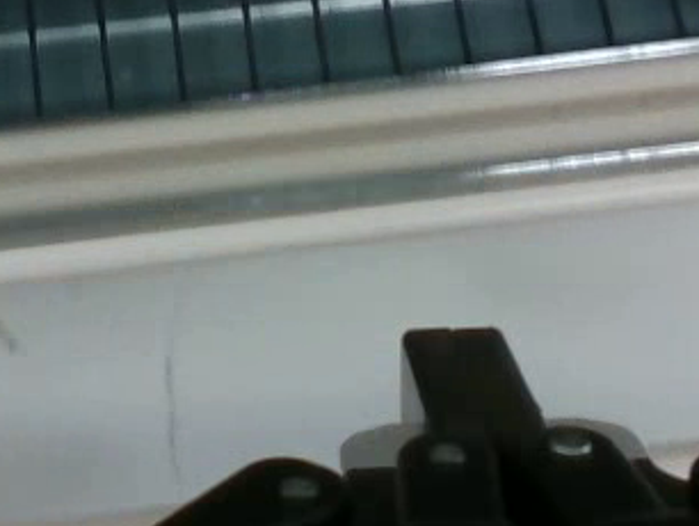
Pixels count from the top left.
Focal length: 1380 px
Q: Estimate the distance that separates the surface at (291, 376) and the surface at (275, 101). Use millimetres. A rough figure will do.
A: 96 mm
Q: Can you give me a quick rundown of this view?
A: Dark gripper parts stick up from the bottom edge in front of a plain pale surface with a few faint marks. Above that, cream and grey bands run across at a slight tilt. Along the top is a dark bluish-green area split up by thin dark lines.
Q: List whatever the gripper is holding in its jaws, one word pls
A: Nothing
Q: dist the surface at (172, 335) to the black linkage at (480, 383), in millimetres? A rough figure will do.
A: 326 mm
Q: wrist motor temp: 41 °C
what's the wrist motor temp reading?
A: 41 °C
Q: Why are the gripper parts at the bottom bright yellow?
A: They aren't yellow, the gripper parts at the bottom are black.
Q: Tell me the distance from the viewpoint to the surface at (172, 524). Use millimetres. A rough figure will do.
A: 134 mm
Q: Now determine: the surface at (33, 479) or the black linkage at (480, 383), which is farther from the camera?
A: The surface at (33, 479)
